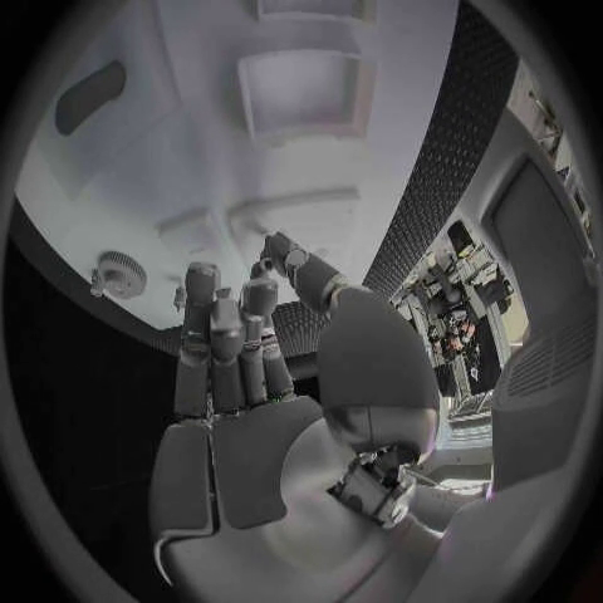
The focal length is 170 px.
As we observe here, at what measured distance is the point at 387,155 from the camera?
10.4cm

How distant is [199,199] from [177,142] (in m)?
0.041

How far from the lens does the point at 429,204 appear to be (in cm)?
15.2

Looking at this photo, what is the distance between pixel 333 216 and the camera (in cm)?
14.3

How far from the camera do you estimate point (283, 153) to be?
99mm

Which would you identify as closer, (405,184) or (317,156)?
(317,156)

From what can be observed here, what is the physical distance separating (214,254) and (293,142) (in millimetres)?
114

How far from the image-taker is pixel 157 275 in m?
0.159

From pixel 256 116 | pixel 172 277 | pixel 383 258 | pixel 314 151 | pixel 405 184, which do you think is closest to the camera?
pixel 256 116

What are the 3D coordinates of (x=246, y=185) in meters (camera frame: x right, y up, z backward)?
(-0.038, 0.069, -0.112)

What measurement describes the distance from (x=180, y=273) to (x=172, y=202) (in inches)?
3.24

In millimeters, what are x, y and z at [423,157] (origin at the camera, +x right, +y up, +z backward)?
(116, 105, -107)

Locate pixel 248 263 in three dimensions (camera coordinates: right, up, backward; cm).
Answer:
(-5.2, 3.2, -17.4)

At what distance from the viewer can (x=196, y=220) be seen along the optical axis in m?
0.123

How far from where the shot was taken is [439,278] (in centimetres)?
192.7

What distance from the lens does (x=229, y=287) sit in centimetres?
20.3

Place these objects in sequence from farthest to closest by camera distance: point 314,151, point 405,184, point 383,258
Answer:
point 383,258
point 405,184
point 314,151

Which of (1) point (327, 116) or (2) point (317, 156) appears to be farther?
(2) point (317, 156)

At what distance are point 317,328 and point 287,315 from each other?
12.3cm

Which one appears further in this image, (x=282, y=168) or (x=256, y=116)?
(x=282, y=168)

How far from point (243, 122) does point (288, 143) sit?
32mm

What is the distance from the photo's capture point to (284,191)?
123 mm

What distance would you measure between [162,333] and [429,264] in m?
2.931
